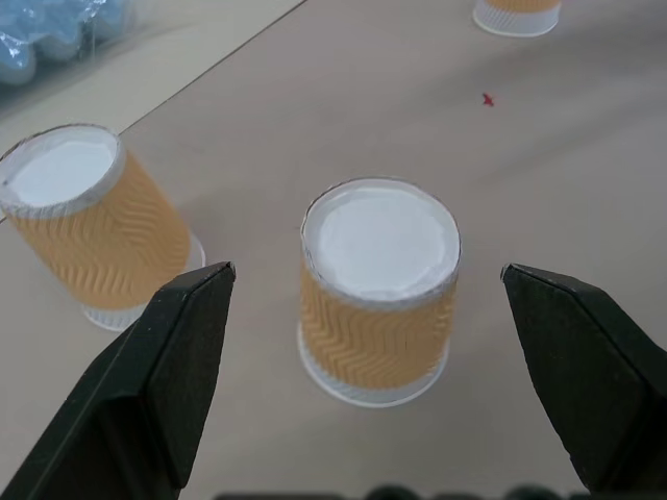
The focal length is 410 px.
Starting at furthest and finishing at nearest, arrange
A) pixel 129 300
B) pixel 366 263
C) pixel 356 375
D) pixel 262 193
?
1. pixel 262 193
2. pixel 129 300
3. pixel 356 375
4. pixel 366 263

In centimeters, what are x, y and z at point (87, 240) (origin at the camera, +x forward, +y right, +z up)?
(16.8, -10.2, 0.5)

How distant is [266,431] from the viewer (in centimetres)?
17.9

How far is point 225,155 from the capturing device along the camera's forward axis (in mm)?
287

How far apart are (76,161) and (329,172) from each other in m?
0.145

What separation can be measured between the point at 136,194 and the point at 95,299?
0.182 ft

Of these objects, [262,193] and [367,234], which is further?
[262,193]

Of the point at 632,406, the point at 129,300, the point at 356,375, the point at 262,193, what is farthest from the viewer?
the point at 262,193

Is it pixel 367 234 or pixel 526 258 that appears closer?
pixel 367 234

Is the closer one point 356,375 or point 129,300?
point 356,375

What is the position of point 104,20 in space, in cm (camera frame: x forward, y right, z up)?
(36.8, -20.9, 21.2)

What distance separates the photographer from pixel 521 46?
0.338 metres

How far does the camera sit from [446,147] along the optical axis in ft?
0.899

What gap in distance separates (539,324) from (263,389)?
0.137 meters

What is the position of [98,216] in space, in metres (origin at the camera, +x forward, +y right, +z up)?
(0.167, -0.097, 0.015)

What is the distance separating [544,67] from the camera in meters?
0.319

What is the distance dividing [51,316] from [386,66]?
294mm

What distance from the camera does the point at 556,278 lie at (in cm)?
8.4

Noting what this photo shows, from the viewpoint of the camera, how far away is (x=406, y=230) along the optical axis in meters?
0.139

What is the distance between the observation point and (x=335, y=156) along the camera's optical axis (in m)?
0.278

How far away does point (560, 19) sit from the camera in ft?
1.177

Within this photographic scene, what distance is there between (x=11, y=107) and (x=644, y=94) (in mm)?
499

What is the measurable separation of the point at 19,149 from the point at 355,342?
0.165 m
